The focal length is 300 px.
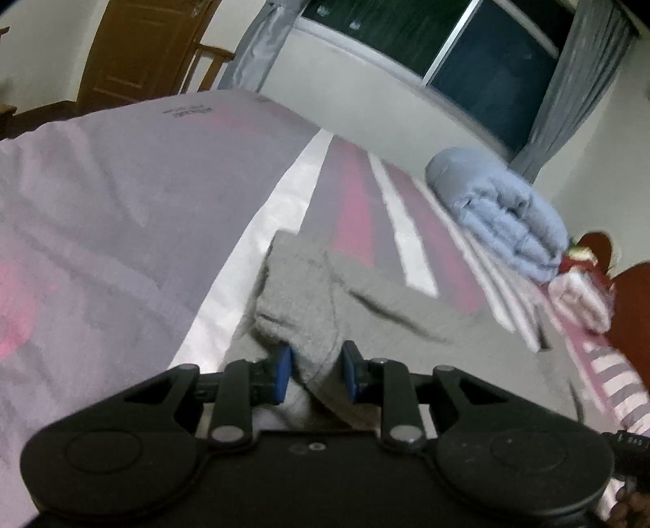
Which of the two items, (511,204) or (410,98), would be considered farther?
(410,98)

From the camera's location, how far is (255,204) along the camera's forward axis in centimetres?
34.5

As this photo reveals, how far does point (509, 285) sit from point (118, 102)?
6.995 feet

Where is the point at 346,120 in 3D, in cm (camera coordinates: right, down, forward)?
(15.9, -85.2, 150.2)

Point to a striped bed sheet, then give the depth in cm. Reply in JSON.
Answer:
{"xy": [122, 211], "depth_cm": 21.9}

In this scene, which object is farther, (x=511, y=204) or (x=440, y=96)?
(x=440, y=96)

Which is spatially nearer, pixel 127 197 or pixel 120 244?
pixel 120 244

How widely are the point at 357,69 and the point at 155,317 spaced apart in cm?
166.8

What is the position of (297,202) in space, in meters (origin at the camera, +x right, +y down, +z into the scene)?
(-0.028, -0.102, 0.409)

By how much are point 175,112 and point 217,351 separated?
49.1cm

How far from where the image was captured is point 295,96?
1430 mm

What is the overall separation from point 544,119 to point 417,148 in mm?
907

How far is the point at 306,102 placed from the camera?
144.8cm

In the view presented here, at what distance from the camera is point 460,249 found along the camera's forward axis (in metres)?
0.64

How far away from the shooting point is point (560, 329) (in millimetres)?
672

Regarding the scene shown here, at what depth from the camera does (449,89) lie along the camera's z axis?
1405 millimetres

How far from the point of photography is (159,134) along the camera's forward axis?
0.36m

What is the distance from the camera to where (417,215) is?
671mm

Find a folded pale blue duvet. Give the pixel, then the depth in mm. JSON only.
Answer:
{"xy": [504, 215], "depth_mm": 842}
